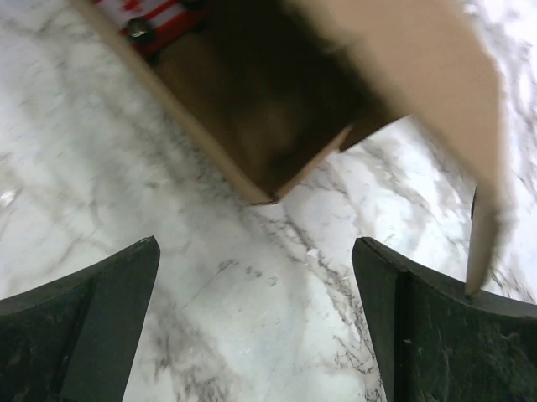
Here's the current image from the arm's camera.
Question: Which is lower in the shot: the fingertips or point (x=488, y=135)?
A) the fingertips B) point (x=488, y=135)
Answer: A) the fingertips

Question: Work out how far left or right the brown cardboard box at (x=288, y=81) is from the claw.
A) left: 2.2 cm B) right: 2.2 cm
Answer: B) right: 2.2 cm

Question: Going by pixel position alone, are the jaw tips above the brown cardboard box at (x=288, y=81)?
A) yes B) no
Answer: B) no

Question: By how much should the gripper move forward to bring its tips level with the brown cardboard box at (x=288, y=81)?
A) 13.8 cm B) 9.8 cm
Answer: A) 13.8 cm

